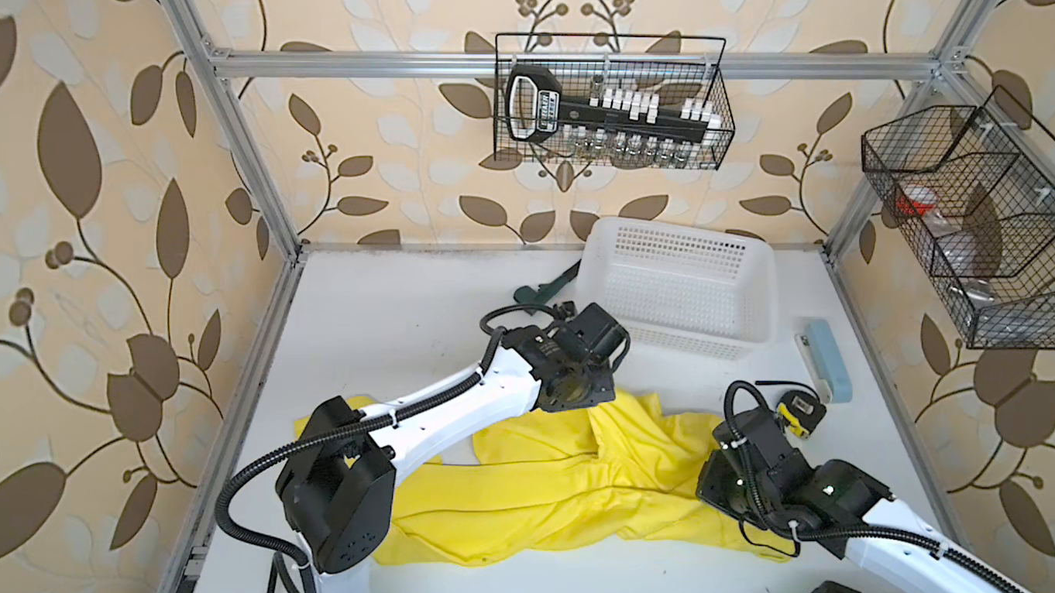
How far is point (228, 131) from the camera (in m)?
1.011
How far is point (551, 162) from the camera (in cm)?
112.3
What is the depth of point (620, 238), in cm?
116.1
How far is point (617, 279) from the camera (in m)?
1.178
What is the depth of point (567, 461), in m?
0.897
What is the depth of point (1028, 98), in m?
0.789
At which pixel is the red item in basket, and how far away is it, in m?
(912, 201), 0.826 m
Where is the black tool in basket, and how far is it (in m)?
(537, 104), 0.862 m
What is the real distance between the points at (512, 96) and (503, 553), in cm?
67.6
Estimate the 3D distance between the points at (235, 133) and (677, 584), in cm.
104.6
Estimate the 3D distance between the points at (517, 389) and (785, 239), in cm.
92.6
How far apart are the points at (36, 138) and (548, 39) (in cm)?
69.0
